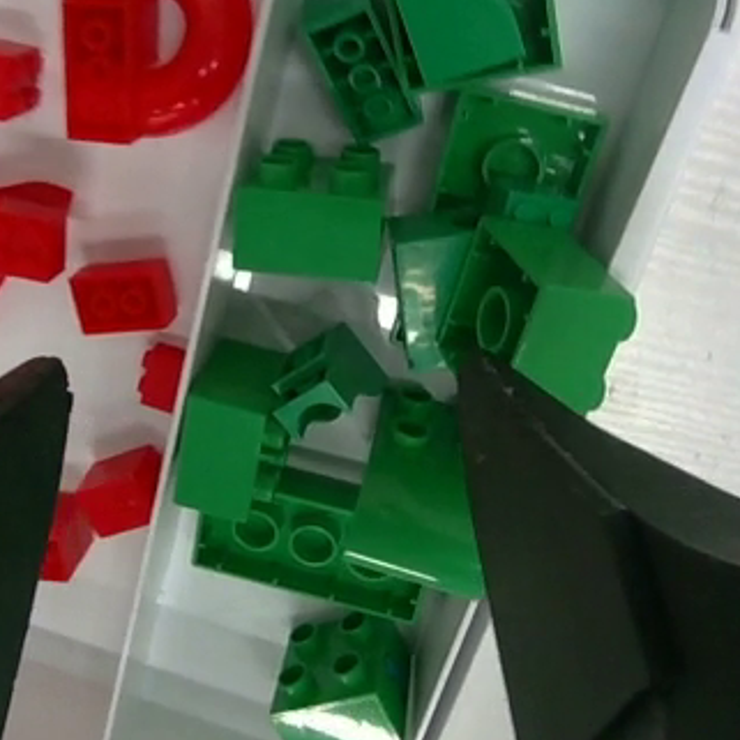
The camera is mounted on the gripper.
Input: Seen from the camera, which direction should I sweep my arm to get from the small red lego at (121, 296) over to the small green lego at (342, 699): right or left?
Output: right
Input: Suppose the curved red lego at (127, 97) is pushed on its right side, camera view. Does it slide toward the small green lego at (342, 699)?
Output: no
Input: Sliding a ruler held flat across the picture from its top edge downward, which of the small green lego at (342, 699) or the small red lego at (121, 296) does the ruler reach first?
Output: the small red lego
